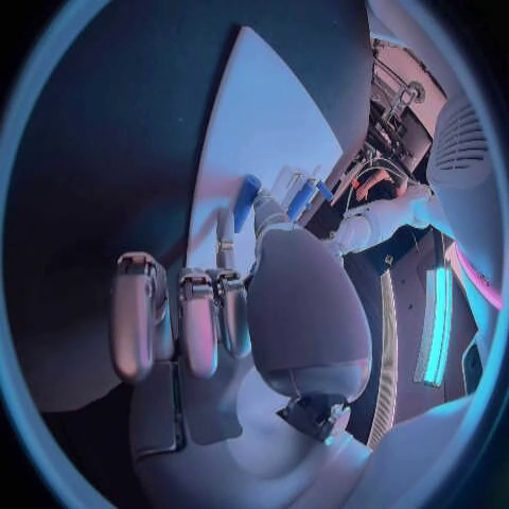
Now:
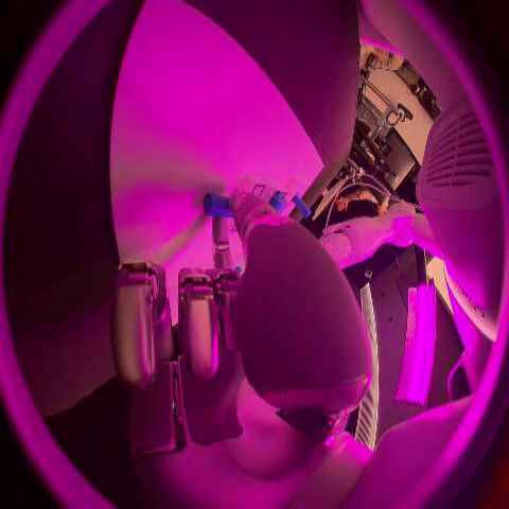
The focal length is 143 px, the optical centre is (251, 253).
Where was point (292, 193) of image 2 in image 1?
[317, 179]
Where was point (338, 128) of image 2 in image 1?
[355, 117]
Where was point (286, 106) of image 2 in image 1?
[315, 107]
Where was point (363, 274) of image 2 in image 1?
[383, 260]
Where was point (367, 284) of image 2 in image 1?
[387, 270]
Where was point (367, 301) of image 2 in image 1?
[387, 288]
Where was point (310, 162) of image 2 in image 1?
[330, 150]
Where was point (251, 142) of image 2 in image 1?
[290, 138]
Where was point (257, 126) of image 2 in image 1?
[294, 125]
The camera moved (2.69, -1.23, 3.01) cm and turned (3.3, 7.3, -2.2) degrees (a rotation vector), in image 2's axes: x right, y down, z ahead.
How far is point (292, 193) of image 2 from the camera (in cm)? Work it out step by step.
Match in image 1: (317, 179)
Lens distortion: too large to triangulate
Estimated depth ≈ 27.5 cm
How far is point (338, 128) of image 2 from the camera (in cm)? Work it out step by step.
Match in image 1: (355, 117)
Lens distortion: too large to triangulate
Estimated depth ≈ 21.1 cm
